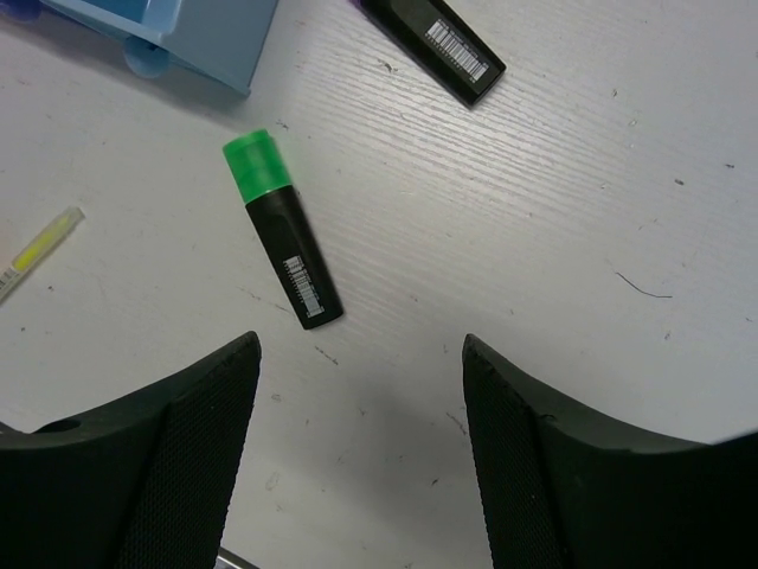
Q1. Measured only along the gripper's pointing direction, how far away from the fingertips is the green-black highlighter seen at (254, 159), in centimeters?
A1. Around 11.9 cm forward.

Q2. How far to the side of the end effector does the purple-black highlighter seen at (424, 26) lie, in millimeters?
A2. I'd say 26 mm to the right.

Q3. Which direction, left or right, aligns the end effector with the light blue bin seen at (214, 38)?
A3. Hmm, left.

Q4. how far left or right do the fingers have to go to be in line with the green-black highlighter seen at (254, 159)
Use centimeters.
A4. 5.8 cm to the left, roughly.

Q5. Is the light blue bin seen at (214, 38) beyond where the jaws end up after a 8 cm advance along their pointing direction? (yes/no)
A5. yes

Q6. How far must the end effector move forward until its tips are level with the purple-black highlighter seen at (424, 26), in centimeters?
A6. That'd be 15.0 cm.

